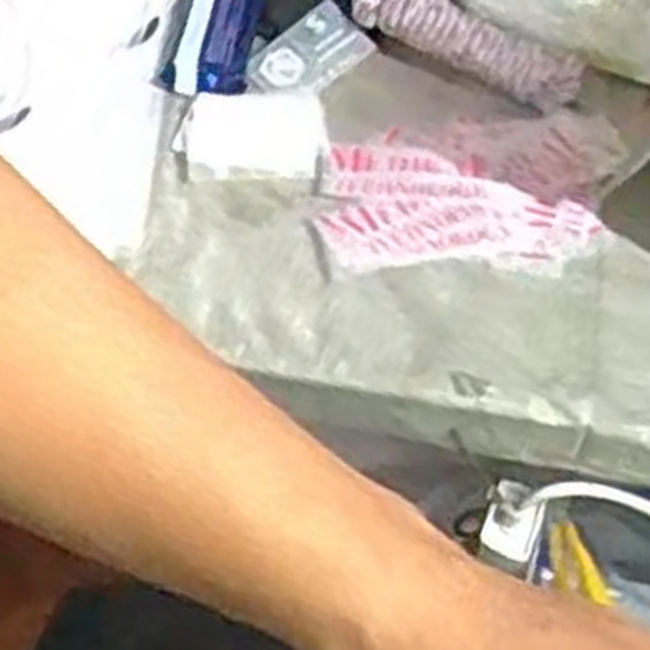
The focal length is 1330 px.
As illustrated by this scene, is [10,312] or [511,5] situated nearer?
[10,312]

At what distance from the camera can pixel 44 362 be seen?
34.5 cm

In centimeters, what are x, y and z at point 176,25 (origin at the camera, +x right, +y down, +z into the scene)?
(-8.7, -17.4, 76.9)

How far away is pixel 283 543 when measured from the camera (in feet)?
1.166

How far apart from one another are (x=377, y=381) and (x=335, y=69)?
0.211 meters

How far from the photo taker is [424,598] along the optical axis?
1.170ft

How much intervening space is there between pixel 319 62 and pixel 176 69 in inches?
3.23

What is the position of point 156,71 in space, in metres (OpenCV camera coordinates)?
(-0.095, -0.143, 0.744)

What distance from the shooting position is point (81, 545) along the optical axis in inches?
14.56

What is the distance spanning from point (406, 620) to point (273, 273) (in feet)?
1.076

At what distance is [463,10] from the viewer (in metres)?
0.736

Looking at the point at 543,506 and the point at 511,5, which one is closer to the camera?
the point at 543,506

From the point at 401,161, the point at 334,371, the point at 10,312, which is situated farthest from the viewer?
the point at 401,161

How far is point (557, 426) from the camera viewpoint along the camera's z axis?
61.4 centimetres

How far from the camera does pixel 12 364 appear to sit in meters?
0.344

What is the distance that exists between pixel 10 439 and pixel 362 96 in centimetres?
43.9

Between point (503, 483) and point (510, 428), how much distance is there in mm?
45

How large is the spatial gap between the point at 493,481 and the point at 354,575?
1.017 feet

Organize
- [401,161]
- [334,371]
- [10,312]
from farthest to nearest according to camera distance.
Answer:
[401,161], [334,371], [10,312]

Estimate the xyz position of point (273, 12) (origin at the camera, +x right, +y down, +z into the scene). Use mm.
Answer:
(-29, -177, 747)

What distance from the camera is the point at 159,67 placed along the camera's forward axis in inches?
29.29

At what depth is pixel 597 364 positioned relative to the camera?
634mm
